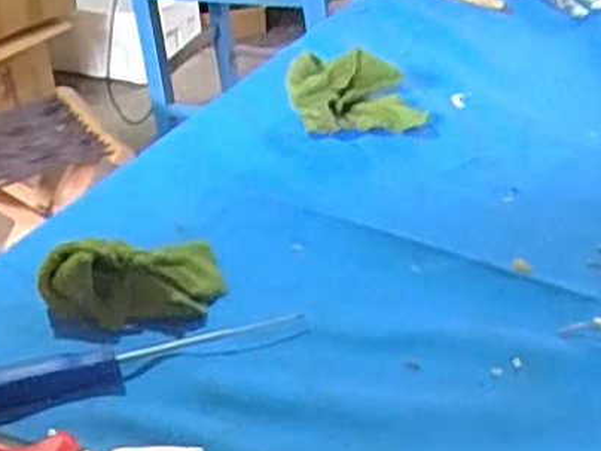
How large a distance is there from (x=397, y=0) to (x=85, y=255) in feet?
1.873

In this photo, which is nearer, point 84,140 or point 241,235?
point 241,235

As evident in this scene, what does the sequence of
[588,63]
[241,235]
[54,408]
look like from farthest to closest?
[588,63] > [241,235] > [54,408]

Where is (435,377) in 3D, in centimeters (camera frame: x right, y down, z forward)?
(7.0, 7.9, 46.9)

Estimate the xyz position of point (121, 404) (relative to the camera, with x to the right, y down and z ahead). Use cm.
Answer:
(-9.3, 9.3, 47.3)

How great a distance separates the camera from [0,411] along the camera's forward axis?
0.466 metres

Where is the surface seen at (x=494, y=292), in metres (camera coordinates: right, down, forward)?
(0.114, 0.039, 0.525)

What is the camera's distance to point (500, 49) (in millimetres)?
863

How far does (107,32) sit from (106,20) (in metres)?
0.097

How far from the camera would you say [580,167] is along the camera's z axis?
0.641 meters

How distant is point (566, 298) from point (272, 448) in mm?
198

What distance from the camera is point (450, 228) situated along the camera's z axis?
0.589 m

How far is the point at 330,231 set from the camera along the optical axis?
59.3 cm

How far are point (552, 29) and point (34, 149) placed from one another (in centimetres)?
98.4

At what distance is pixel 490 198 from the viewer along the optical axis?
2.025 feet

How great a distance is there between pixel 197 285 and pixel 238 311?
3.1 centimetres

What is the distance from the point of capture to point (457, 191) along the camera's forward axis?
2.066 ft

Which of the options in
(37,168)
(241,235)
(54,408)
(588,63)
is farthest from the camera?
(37,168)

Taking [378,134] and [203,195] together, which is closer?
[203,195]

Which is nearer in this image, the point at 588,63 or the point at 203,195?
the point at 203,195

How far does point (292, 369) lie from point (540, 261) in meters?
0.175

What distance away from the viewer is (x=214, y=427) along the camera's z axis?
44.9cm

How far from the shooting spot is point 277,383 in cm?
47.9
